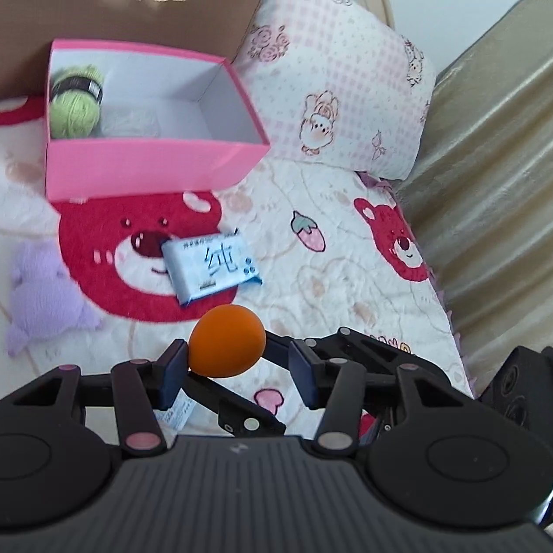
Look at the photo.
(1) Which is closer: the bear-print bedspread seen at x=322, y=280, the green yarn ball seen at x=74, y=107?
Solution: green yarn ball
(2) Which is closer: the pink box seen at x=146, y=167, the pink checked pillow seen at x=335, y=96?
Solution: pink box
(3) Which is closer: the orange ball seen at x=225, y=342, the blue-white wipes pack seen at x=210, y=267?
Solution: orange ball
(4) Judging by the image, how wide do you think the blue-white wipes pack seen at x=210, y=267 is in meters? Just the number.
Solution: 0.074
(5) Please estimate how far the pink checked pillow seen at x=335, y=96 lies from the small white packet seen at x=181, y=412. Report lengths in meters. Just the number.
Solution: 0.625
(6) Could you estimate how far the purple plush seen at x=46, y=298 is from the camera in meters? Just the number.
Solution: 0.275
